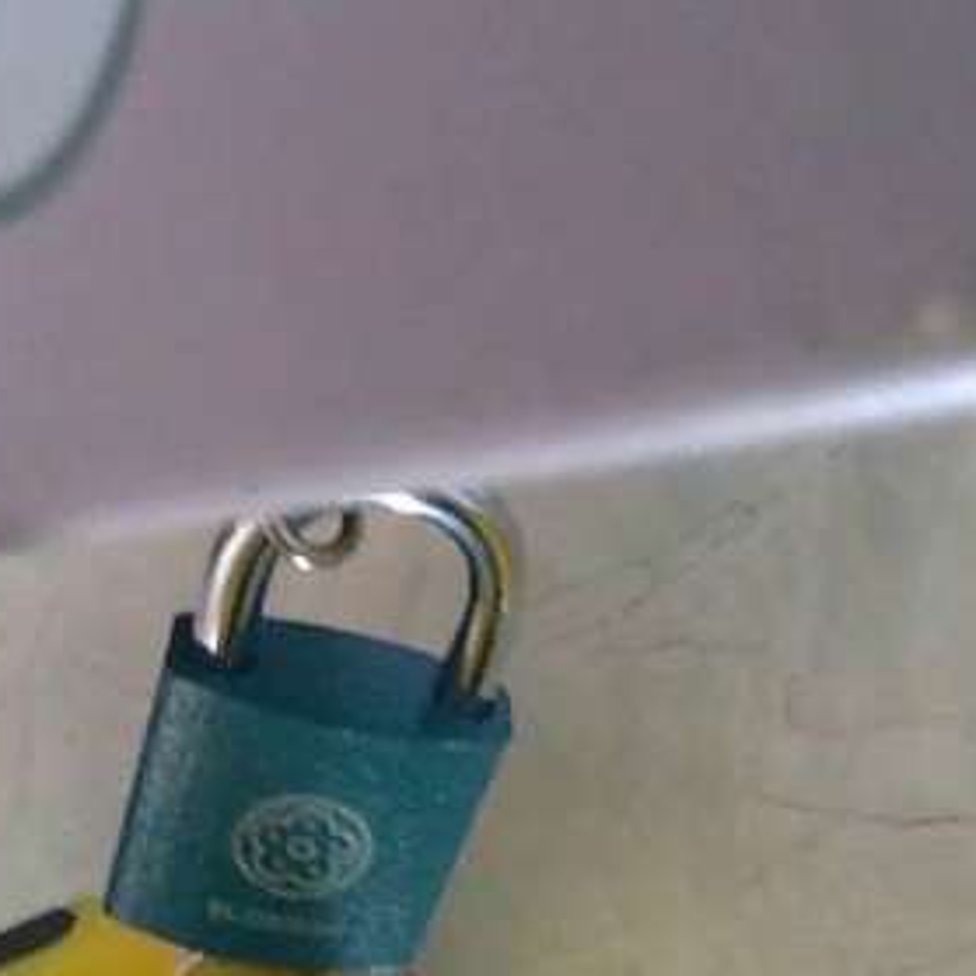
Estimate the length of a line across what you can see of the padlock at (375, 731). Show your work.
Physical span ≈ 2.6 cm
Edges: (163, 678), (499, 762)
Apparent span = √((499 − 163)² + (762 − 678)²) = 346 px
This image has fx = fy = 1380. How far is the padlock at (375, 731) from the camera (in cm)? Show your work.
Depth = focal length × physical span ÷ apparent span = 1380 × 2.6 ÷ 346 = 10.4 cm
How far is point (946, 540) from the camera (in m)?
0.107
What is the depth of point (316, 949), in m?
0.108
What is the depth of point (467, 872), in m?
0.159
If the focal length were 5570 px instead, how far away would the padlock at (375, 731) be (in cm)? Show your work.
Depth = focal length × physical span ÷ apparent span = 5570 × 2.6 ÷ 346 = 41.9 cm
